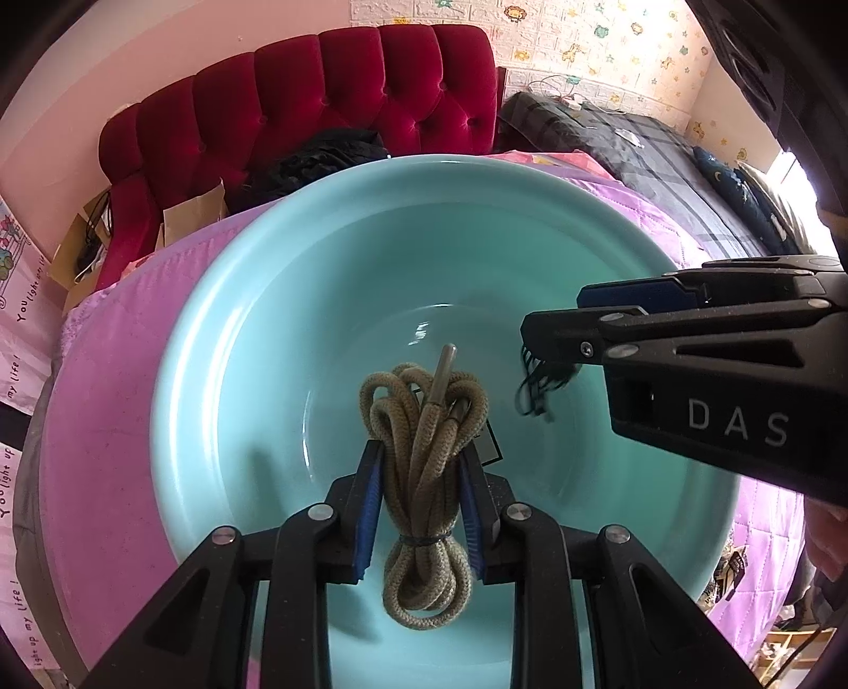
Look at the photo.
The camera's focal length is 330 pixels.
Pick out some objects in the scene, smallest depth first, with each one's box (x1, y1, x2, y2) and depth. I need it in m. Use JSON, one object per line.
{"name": "turquoise plastic basin", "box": [152, 155, 737, 689], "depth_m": 0.188}
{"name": "cardboard box", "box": [156, 181, 228, 249], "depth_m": 0.662}

